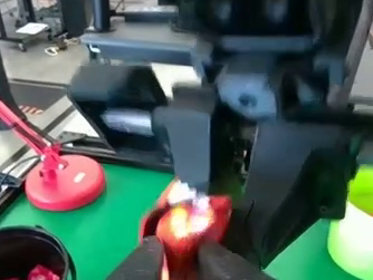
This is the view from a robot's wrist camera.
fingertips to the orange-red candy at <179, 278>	0.9 cm
